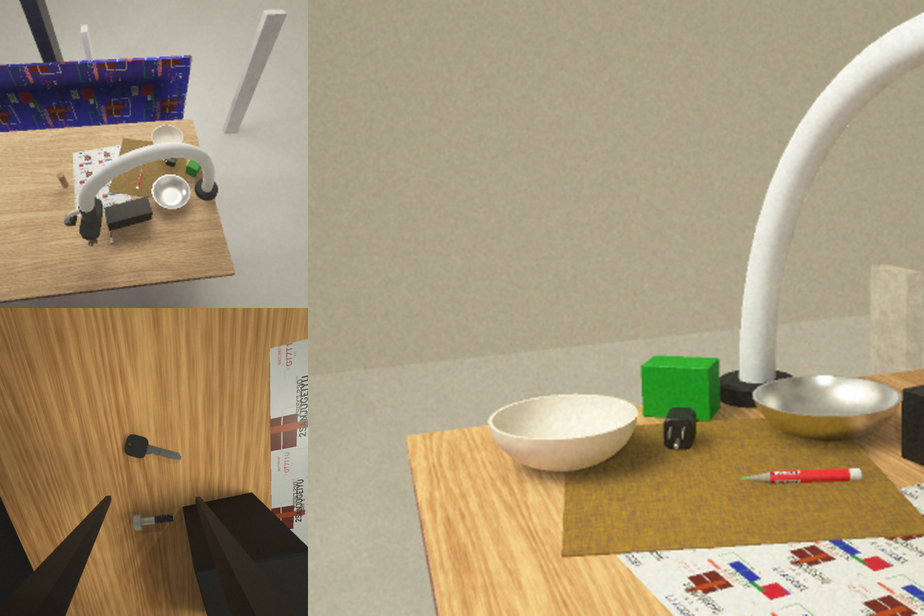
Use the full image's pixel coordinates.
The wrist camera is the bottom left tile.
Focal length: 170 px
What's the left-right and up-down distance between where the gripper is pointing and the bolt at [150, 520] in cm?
0.3 centimetres to the left; 4.0 centimetres down
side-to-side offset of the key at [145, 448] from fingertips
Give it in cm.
0.7 centimetres to the left
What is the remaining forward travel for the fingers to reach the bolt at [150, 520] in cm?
2.7 centimetres
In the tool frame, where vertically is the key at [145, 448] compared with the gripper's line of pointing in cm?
2.6 centimetres up
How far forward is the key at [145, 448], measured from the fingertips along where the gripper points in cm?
3.6 centimetres
